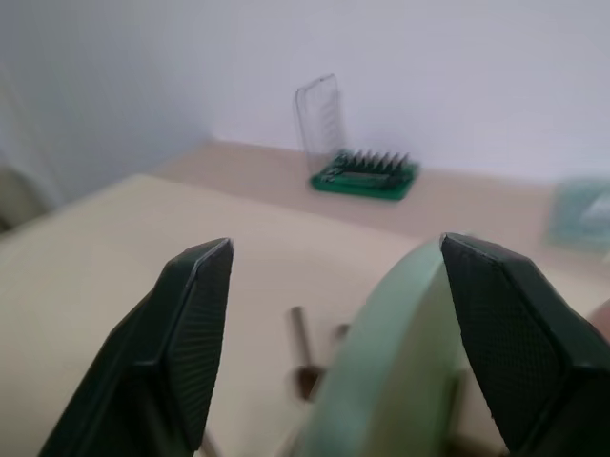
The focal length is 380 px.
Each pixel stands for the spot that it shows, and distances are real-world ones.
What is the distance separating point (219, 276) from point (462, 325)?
0.192ft

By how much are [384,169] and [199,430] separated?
0.562 metres

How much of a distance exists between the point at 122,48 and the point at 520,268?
1023mm

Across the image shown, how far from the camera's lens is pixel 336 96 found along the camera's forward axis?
634 millimetres

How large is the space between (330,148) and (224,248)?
0.592 meters

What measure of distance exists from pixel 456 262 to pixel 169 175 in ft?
2.478

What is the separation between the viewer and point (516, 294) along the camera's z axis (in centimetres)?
6.7

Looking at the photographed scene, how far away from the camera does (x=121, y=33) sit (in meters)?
0.853

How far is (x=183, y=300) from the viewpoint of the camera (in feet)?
0.217

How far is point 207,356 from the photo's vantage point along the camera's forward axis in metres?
0.075

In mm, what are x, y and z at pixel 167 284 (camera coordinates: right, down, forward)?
(-25, 11, 70)

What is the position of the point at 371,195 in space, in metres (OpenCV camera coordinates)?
(0.108, -0.049, 0.570)

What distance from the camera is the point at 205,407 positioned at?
0.074m

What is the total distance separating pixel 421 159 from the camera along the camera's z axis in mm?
625

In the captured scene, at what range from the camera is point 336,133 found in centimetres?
66.2

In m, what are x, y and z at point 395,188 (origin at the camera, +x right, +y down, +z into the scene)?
(0.141, -0.058, 0.559)

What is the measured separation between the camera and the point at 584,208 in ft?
1.460
